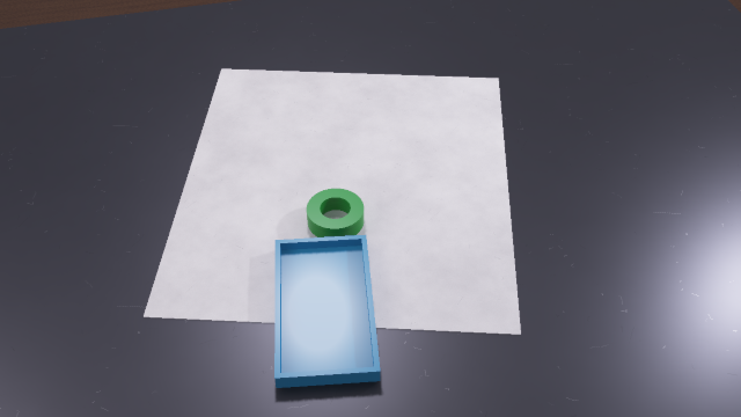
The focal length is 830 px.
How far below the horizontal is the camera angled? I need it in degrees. 45
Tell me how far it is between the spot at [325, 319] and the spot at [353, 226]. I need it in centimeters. 11.4
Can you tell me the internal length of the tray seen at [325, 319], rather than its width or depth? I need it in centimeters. 15.4
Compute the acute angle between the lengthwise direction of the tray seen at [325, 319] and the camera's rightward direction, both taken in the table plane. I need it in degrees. 85
